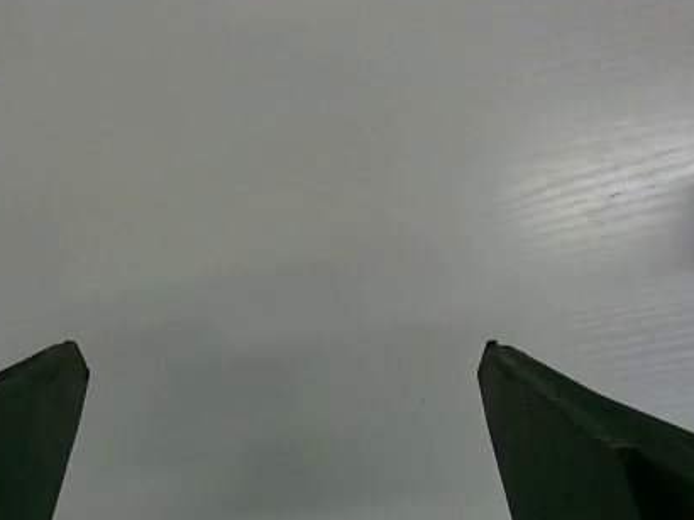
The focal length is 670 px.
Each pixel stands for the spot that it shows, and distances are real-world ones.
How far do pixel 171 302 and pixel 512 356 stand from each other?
0.225 m

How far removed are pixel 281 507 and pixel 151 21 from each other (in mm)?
247

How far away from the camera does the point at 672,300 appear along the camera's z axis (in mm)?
286

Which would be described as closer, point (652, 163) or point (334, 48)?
point (652, 163)

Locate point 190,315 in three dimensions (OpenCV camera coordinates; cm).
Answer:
(-7.7, 2.8, 32.3)

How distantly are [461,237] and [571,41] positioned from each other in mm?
96

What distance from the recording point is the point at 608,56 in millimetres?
290

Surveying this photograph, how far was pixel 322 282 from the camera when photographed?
312 millimetres

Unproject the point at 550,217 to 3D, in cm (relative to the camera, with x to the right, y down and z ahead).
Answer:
(8.8, -1.8, 29.4)

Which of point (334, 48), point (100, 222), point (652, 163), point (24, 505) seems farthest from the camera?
point (100, 222)

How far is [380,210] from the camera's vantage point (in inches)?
12.08

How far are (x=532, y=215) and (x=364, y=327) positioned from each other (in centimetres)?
9.0

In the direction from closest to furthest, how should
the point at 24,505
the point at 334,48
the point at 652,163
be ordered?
the point at 24,505
the point at 652,163
the point at 334,48

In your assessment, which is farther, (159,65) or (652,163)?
(159,65)

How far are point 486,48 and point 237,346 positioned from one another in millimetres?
178

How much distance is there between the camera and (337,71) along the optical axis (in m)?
0.309

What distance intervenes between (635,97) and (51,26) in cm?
28.3

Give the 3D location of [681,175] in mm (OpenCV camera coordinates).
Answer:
(140, -35, 285)

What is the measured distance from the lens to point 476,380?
0.300 meters

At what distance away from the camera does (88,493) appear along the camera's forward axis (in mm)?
335

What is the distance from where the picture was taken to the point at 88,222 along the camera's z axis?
33.2cm

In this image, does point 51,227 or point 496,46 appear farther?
point 51,227

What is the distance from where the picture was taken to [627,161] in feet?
0.948
